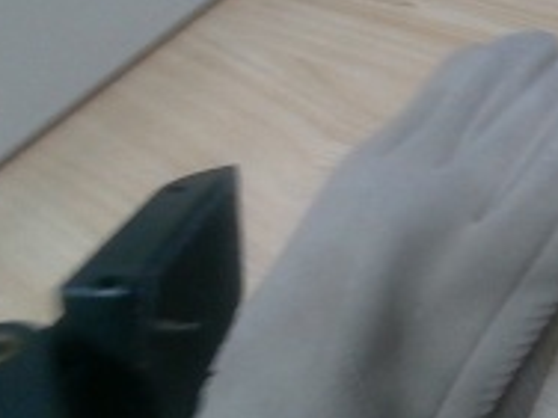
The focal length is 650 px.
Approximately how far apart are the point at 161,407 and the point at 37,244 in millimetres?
204

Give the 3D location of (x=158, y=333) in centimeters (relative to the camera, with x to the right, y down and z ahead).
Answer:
(-1.3, 1.4, 7.5)

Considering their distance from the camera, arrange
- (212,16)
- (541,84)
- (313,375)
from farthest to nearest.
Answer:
(212,16), (541,84), (313,375)

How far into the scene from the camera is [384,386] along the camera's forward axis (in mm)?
172

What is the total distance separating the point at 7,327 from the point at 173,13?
0.277m

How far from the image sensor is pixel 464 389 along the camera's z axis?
0.172 m

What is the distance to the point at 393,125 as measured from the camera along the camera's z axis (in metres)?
0.243

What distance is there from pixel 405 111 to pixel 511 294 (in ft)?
0.304

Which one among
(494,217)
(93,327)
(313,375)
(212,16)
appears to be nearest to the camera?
(93,327)

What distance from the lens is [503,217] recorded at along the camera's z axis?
0.193 m

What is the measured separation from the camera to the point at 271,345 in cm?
18.2

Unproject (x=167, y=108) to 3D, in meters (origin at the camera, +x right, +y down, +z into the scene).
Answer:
(-0.048, -0.045, 0.298)

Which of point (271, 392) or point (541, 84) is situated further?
point (541, 84)

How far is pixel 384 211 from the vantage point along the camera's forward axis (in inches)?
7.84

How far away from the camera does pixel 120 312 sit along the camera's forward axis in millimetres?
71

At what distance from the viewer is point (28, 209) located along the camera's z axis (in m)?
0.278

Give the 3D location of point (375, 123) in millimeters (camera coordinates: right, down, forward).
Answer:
(40, -35, 260)

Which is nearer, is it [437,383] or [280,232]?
[437,383]

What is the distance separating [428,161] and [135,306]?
16.3 centimetres

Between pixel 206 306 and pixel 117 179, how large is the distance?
197 millimetres

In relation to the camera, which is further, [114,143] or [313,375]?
[114,143]

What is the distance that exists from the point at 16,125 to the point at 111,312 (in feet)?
0.817

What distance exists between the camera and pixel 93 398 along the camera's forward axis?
76 millimetres
